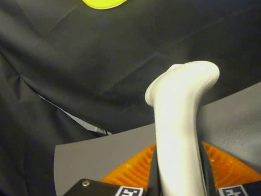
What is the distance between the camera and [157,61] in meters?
0.628

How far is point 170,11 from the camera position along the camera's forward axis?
479 millimetres

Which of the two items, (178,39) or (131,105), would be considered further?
(131,105)

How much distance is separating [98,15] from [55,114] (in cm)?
53.3

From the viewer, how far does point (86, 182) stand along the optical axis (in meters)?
0.091

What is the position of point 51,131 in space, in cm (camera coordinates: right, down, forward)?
(-38.5, 18.5, 71.2)

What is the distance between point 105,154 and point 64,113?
24.19 inches

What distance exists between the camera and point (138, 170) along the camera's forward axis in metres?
0.111

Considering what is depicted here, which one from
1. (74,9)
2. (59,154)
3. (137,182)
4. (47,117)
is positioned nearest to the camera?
(137,182)

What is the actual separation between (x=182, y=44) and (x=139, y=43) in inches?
6.55

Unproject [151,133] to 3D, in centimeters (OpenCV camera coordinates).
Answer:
(2.4, 5.1, 20.3)

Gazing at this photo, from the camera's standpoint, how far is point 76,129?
2.592ft

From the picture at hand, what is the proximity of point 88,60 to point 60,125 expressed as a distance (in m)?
0.380

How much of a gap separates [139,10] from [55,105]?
604mm

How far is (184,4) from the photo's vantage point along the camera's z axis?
44.9 cm

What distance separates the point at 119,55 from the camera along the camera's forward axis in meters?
0.630

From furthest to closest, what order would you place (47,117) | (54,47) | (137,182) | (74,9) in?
(47,117) → (54,47) → (74,9) → (137,182)

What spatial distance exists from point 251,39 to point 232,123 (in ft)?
1.838

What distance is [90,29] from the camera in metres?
0.561

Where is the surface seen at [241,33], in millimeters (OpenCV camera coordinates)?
(398, -275, 466)

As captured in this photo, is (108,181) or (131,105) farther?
(131,105)

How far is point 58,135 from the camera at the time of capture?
28.74 inches
